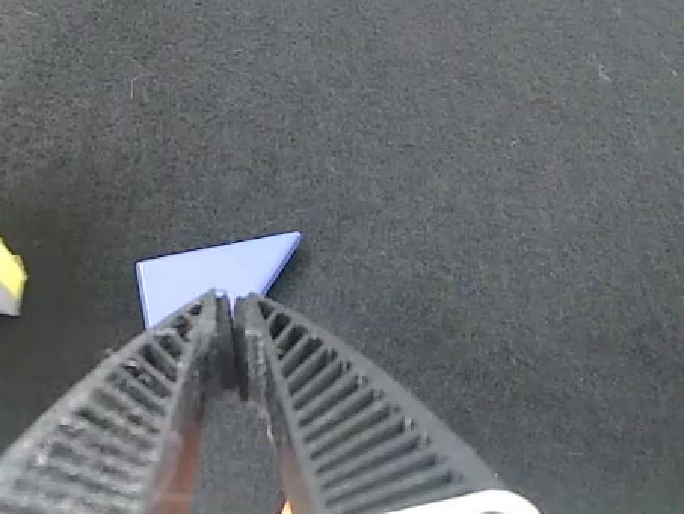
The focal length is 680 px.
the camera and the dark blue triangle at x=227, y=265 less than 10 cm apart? nope
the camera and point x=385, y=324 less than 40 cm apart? yep
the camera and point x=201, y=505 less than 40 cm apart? yep
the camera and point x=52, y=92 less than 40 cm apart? yep
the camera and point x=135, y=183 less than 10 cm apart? nope
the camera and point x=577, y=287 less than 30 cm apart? yep
